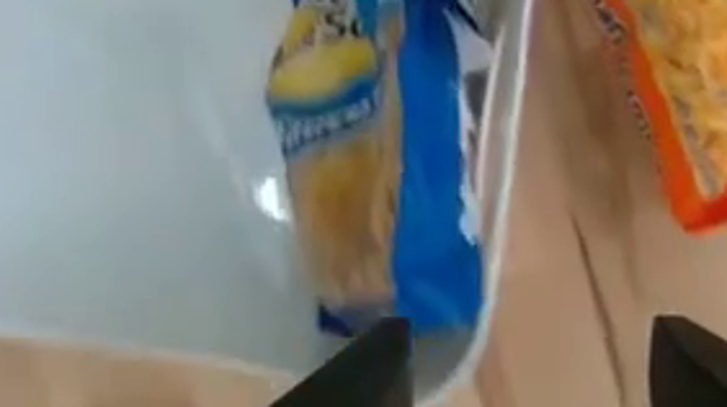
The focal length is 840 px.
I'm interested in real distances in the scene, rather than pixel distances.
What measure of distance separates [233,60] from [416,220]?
0.491 feet

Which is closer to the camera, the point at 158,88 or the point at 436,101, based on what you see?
the point at 436,101

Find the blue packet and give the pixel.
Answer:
(387,68)

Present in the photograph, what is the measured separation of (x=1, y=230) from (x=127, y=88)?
2.31 inches

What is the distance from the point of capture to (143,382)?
27.4 centimetres

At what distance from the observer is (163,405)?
0.895ft

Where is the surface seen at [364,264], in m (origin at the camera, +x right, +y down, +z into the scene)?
(0.001, 0.012, 0.168)

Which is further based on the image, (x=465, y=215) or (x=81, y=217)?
(x=81, y=217)

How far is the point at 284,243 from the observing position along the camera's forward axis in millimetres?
268

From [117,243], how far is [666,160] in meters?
0.169

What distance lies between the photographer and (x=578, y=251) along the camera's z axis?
26.4 centimetres

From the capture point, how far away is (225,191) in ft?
0.887

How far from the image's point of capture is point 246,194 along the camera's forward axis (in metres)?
0.270

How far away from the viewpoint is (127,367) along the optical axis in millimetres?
275

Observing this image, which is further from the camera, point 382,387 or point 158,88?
point 158,88

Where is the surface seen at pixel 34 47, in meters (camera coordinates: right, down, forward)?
(-0.101, -0.048, 0.278)

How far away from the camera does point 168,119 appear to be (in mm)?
273

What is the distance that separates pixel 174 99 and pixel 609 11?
0.136 meters
